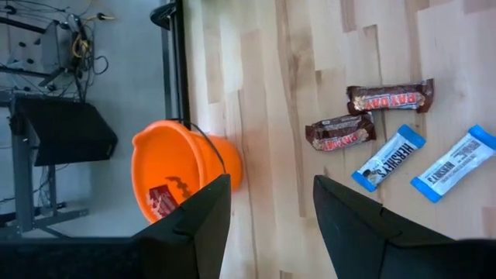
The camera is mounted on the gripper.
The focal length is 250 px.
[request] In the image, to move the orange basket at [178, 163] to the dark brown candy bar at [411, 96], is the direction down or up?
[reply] up
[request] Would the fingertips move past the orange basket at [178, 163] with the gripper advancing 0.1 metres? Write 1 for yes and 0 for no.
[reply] 0
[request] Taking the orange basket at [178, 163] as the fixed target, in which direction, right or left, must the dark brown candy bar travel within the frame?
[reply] left
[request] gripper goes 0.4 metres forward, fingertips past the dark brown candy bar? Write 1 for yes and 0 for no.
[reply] 1
